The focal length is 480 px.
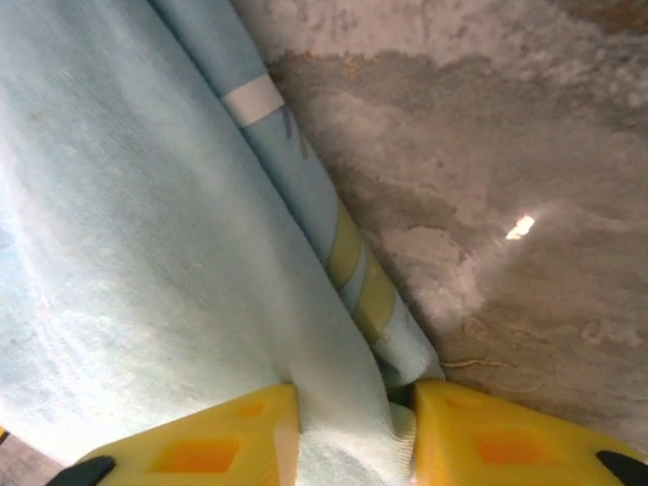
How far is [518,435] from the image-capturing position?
71 mm

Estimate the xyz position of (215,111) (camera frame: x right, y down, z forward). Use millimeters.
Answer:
(-15, -18, 65)

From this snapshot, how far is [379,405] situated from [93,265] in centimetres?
5.9

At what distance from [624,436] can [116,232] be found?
0.303 ft

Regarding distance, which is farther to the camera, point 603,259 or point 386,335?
point 386,335

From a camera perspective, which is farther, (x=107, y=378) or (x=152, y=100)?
(x=107, y=378)

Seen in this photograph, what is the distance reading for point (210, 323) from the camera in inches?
3.55

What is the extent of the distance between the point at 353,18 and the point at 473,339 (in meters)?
0.054

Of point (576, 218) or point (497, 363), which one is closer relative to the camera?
point (576, 218)

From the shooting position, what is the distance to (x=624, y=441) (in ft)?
0.253

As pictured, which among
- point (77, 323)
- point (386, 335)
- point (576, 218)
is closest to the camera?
point (576, 218)

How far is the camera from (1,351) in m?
0.132

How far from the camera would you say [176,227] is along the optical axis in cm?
7.9

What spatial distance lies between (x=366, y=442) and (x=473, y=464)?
1.20 inches

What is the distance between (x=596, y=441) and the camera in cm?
6.5

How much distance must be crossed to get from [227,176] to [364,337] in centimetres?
3.4

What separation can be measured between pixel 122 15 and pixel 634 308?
7.8 cm

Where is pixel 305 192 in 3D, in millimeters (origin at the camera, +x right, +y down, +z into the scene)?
(-3, -8, 71)

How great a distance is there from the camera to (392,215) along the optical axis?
7.1cm

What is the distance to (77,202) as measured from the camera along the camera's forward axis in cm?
8.3

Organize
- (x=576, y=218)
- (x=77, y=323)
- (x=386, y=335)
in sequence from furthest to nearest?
(x=77, y=323), (x=386, y=335), (x=576, y=218)

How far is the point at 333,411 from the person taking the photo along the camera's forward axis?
0.281 ft

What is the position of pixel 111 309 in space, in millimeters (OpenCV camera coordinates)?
(-43, 13, 98)
